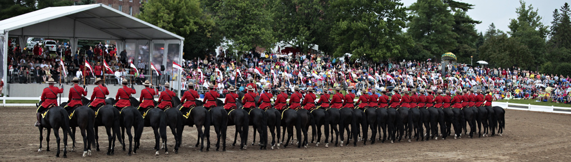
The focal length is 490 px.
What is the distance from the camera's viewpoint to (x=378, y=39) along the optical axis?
46844 mm

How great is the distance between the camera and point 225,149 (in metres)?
14.5

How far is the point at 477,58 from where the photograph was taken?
72.8 metres

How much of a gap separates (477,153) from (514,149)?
81.1 inches

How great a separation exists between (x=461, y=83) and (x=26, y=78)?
3107cm

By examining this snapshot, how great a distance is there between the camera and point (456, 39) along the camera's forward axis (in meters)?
67.3

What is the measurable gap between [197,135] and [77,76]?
1488cm

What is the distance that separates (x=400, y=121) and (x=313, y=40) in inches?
1269

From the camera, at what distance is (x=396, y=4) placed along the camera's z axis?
48562 millimetres

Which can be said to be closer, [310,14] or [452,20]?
[310,14]

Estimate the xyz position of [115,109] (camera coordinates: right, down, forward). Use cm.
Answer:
(-455, 75, 1320)

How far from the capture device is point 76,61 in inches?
1238

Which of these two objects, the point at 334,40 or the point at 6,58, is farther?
the point at 334,40

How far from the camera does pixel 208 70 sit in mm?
33719

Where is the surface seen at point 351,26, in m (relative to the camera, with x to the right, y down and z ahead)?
(6.29, -5.18, 47.12)

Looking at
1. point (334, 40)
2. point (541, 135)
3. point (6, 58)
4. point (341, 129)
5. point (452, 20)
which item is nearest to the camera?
point (341, 129)

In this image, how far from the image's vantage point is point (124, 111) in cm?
1339

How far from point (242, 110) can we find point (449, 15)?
2118 inches

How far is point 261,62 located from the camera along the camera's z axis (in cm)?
3866

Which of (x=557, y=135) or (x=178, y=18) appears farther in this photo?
(x=178, y=18)

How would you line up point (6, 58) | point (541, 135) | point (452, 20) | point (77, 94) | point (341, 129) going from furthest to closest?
point (452, 20), point (6, 58), point (541, 135), point (341, 129), point (77, 94)

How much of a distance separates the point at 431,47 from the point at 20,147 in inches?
2108

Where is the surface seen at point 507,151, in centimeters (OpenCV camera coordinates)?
(703, 224, 1566)
